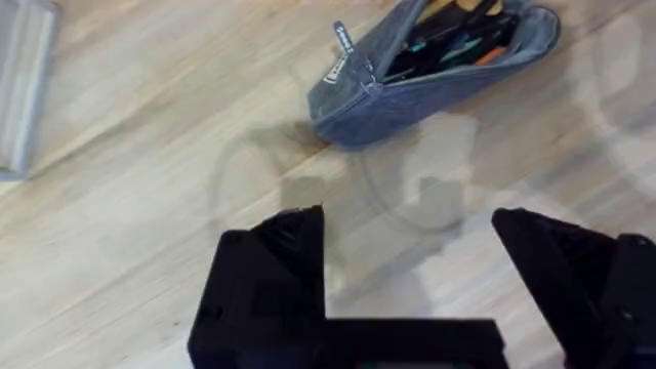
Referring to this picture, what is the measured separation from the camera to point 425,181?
1.287 ft

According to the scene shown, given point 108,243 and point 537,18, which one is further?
point 108,243

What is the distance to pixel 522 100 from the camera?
0.39 m

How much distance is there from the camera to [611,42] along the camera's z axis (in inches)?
15.11

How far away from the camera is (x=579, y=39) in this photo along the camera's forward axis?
0.38 m

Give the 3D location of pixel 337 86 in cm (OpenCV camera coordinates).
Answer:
(1.1, -9.0, 33.2)

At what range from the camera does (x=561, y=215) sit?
395 mm

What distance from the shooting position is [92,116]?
1.272ft

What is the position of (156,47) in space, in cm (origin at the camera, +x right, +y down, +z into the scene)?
(-17.4, -14.5, 38.4)

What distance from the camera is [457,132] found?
38.9 cm

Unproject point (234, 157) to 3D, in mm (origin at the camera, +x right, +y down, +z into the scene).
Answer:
(-95, -32, 390)

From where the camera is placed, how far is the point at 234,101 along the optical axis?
1.270 feet

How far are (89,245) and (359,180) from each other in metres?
0.29

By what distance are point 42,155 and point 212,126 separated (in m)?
0.18

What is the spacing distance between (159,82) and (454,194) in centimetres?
32.9

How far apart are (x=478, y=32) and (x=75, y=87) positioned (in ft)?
1.34

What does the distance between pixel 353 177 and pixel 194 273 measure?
19.6 cm

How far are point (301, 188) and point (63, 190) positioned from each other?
0.821 ft

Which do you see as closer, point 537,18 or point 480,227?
point 537,18

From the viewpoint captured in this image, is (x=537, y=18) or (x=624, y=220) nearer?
(x=537, y=18)

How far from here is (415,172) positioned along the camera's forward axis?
39.2cm
